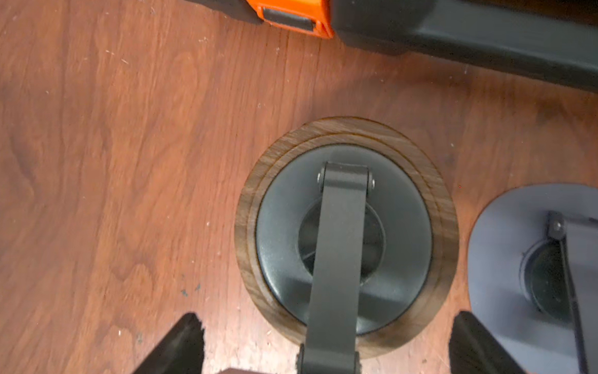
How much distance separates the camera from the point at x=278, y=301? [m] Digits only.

0.154

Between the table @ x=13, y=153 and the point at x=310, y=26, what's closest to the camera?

point at x=310, y=26

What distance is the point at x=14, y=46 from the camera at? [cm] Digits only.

22.0

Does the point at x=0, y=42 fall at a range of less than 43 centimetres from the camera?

yes

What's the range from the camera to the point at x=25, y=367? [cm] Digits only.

22.6

